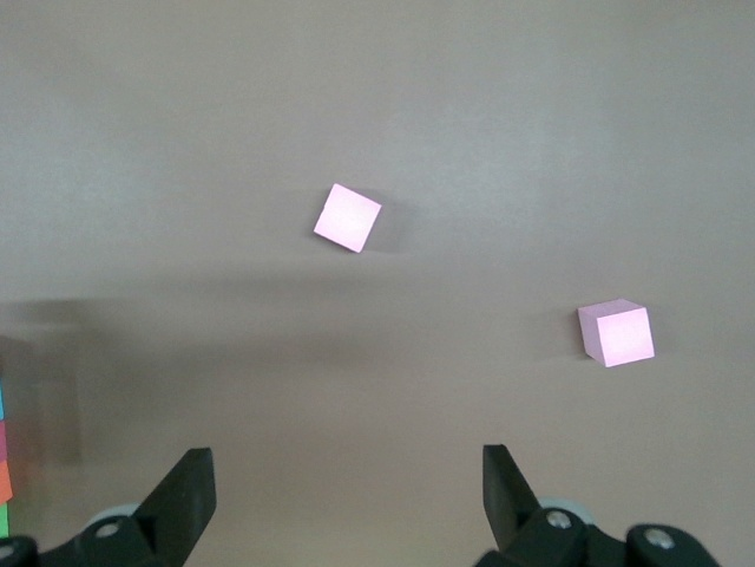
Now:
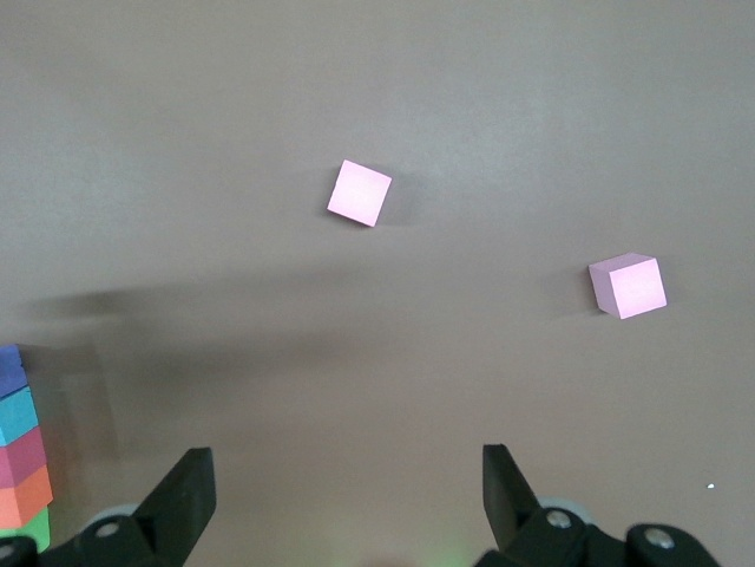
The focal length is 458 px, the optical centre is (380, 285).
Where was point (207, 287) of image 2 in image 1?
[189, 299]
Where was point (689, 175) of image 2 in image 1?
[686, 225]
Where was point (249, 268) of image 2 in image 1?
[233, 283]
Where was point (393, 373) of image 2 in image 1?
[370, 402]
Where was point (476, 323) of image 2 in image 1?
[458, 357]
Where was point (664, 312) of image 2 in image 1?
[651, 363]
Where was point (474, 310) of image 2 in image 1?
[458, 344]
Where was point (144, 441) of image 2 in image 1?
[113, 448]
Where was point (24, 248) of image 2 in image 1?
[10, 245]
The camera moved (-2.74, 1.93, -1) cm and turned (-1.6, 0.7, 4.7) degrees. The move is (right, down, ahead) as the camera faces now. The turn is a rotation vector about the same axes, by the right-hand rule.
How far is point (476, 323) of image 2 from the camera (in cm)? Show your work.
In image 1: (458, 357)
Lens distortion: small
Without the rotation = (458, 357) rotated by (1.6, -0.7, -4.7) degrees = (457, 337)
Shift in x = 457 - 476 = -19 px
Pixels from centre = 457 - 380 = 77 px
Depth = (focal length × move right - pixels from centre × move ahead) / shift = (458 × (-2.74) - 77 × (-1)) / (-19) = (-1254.92 - (-77)) / (-19) = -1177.92 / (-19) = 62.0 cm
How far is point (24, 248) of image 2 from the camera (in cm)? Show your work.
In image 1: (10, 245)
Lens distortion: small
Without the rotation = (10, 245) rotated by (1.6, -0.7, -4.7) degrees = (-3, 263)
Shift in x = -3 - 24 = -27 px
Pixels from centre = -3 - 380 = -383 px
Depth = (focal length × move right - pixels from centre × move ahead) / shift = (458 × (-2.74) - (-383) × (-1)) / (-27) = (-1254.92 - 383) / (-27) = -1637.92 / (-27) = 60.7 cm
